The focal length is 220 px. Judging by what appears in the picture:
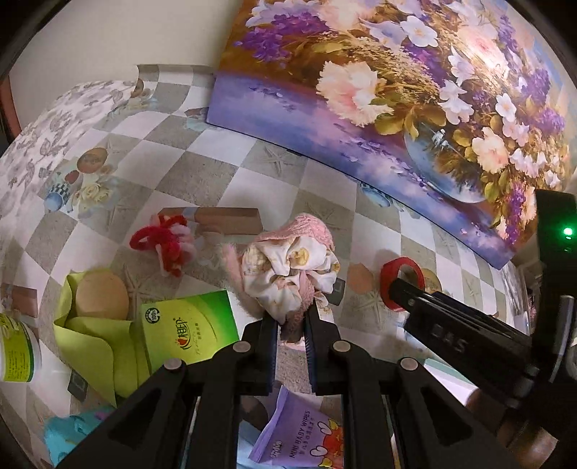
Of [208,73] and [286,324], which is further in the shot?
[208,73]

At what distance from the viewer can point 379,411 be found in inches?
1.72

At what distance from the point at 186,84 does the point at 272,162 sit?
0.19 m

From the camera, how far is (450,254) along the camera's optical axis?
0.26 m

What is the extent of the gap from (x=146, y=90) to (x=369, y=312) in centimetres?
43.1

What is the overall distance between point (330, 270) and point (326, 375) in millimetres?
62

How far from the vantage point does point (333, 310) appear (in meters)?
0.18

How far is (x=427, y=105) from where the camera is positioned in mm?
171

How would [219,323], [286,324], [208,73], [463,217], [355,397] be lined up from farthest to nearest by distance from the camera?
1. [463,217]
2. [208,73]
3. [219,323]
4. [286,324]
5. [355,397]

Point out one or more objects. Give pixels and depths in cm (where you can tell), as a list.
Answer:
- white jar (16, 348)
- purple baby wipes pack (296, 433): 10.6 cm
- yellow-green cloth (94, 343)
- tan ball (101, 296): 11.4 cm
- green tissue box (188, 330): 12.1 cm

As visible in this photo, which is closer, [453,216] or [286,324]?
[286,324]

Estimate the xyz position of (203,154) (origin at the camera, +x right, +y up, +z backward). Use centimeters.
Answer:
(-9.1, 10.0, -21.2)

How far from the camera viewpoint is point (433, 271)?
23.3 cm

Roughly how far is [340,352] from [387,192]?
245mm

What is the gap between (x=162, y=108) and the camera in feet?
0.76

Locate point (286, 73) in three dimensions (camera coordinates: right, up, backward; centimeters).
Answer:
(-0.1, 18.5, -18.0)

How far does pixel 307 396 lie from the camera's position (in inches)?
5.61

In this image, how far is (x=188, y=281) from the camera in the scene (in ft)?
0.51
